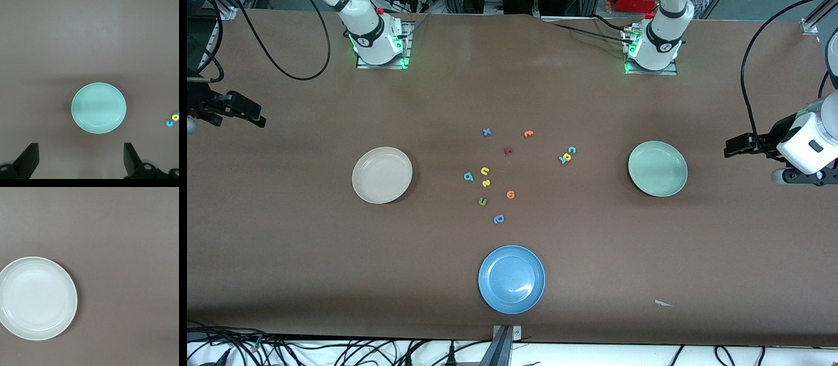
Tell me the distance from the viewpoint to the beige plate at pixel x=35, y=298. Tell me briefly.
=> Looking through the camera, the beige plate at pixel x=35, y=298 is about 567 mm away.
Looking at this photo, what's the depth of the spot at pixel x=31, y=265? Tell me briefly.
=> The estimated depth of the spot at pixel x=31, y=265 from the camera is 552 mm.
Tell me how far into the scene the spot at pixel x=94, y=258 sits, measured from the camera. Tell me briefly.
=> The spot at pixel x=94, y=258 lies at roughly 556 mm from the camera.
Let me check the distance from the spot at pixel x=136, y=354 to the spot at pixel x=94, y=258. Tell me briefly.
=> From the spot at pixel x=136, y=354 to the spot at pixel x=94, y=258 it is 257 mm.
The spot at pixel x=32, y=331 is how far from the camera? Tell me briefly.
=> The distance from the camera to the spot at pixel x=32, y=331 is 571 mm.
